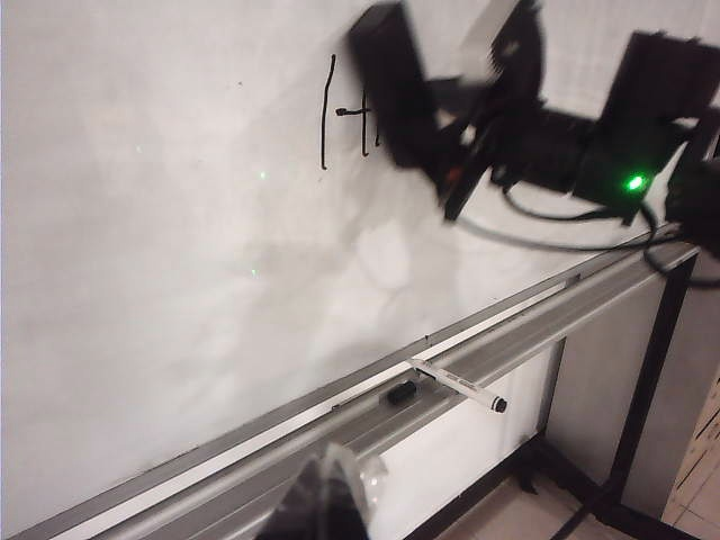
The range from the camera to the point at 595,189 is 35.2 centimeters.
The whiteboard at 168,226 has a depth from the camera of 34.6 centimeters.
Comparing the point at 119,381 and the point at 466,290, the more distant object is the point at 466,290.
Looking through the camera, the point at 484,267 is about 64.3 centimeters away.
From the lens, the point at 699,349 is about 132.5 centimeters away.
